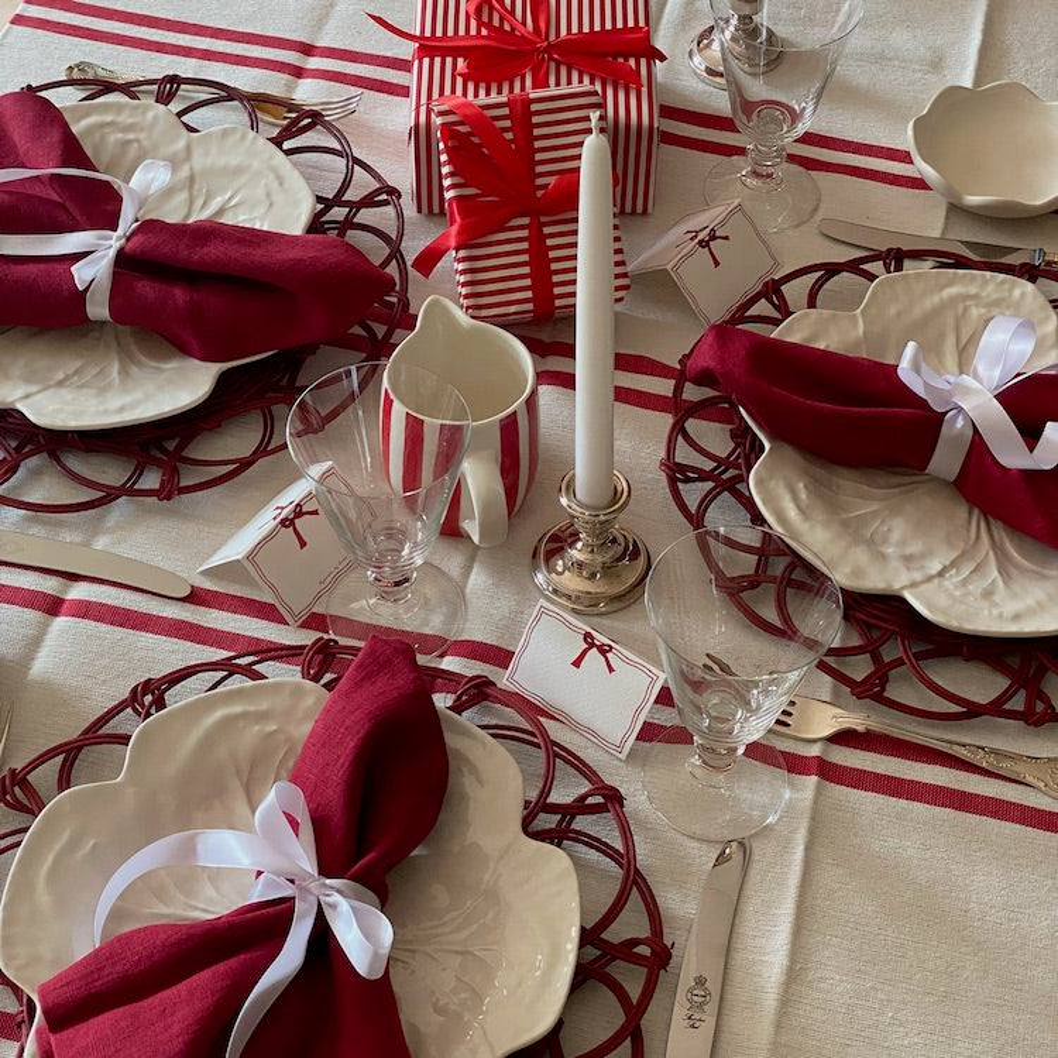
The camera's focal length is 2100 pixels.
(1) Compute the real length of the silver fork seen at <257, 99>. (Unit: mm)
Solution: 196mm.
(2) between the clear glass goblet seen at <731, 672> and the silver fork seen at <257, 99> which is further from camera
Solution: The silver fork.
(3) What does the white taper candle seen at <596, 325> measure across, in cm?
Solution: 1.8cm.
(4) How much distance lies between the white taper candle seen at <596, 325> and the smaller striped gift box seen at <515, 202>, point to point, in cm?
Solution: 27.0cm.
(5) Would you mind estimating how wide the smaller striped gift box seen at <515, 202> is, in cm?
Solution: 10.4cm.
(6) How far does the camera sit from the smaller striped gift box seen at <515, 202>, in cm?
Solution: 128.8cm.
